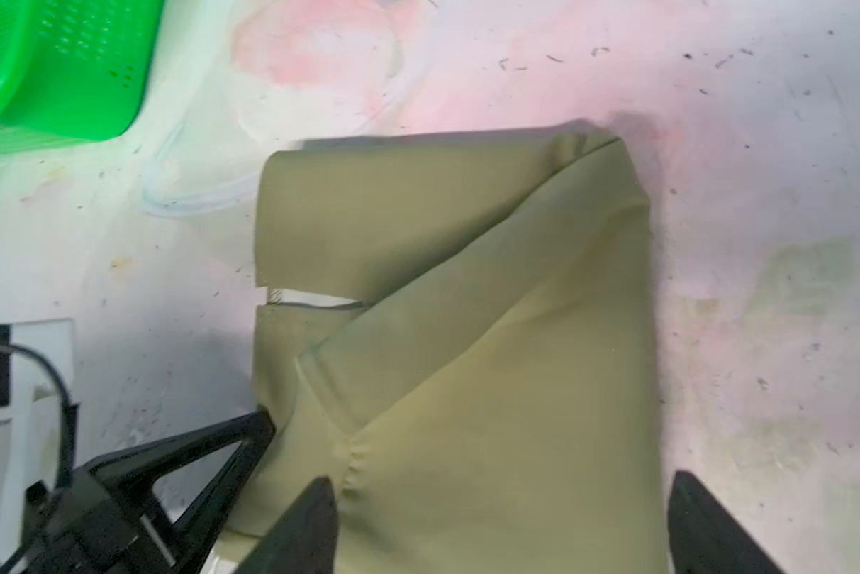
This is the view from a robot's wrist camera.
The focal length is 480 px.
Input: Say whether the arm needs to shift left or right to align with the cloth seen at 466,399.
Output: left
Input: How much reach is still needed along the approach axis to get level with the cloth seen at 466,399 (centimeters)? Leave out the unit.
Output: 11.1
